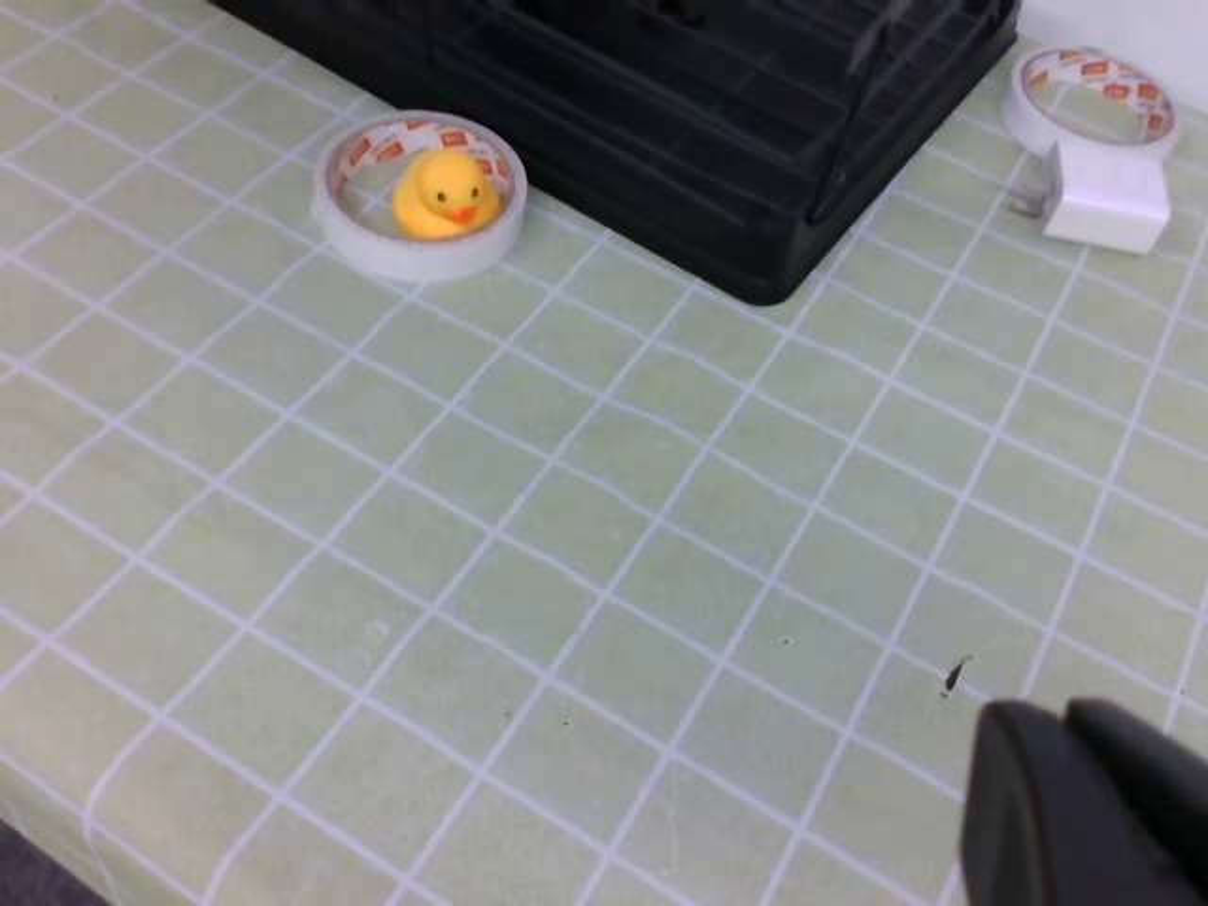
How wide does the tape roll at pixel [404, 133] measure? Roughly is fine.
9 cm
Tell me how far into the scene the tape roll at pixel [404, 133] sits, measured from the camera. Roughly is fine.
54 cm
